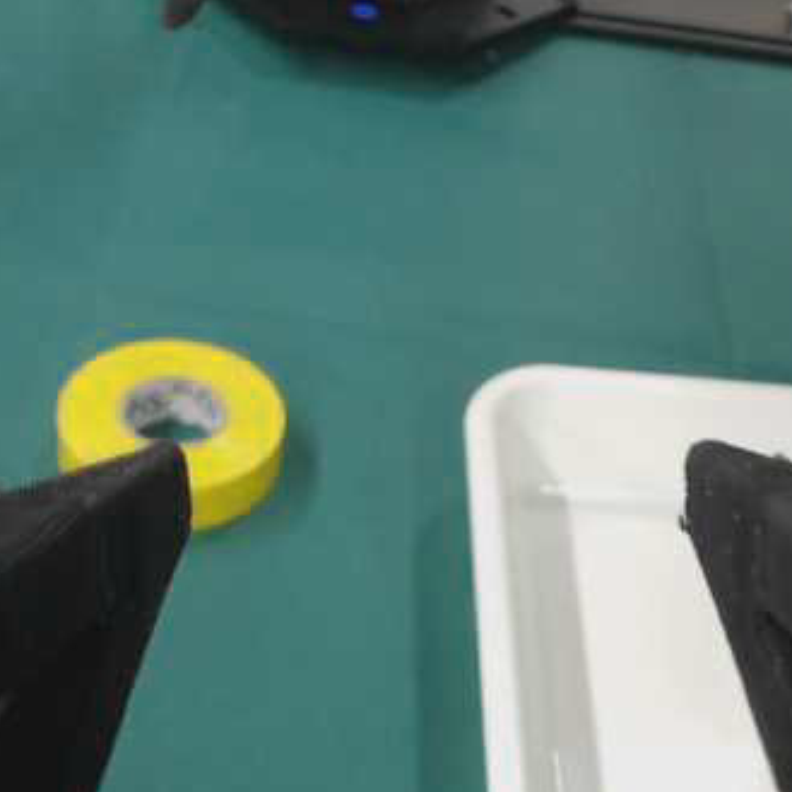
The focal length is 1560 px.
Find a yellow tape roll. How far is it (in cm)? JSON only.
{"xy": [188, 393], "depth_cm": 50.3}
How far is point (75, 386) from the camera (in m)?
0.486
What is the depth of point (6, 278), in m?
0.568
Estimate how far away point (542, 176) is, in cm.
67.7
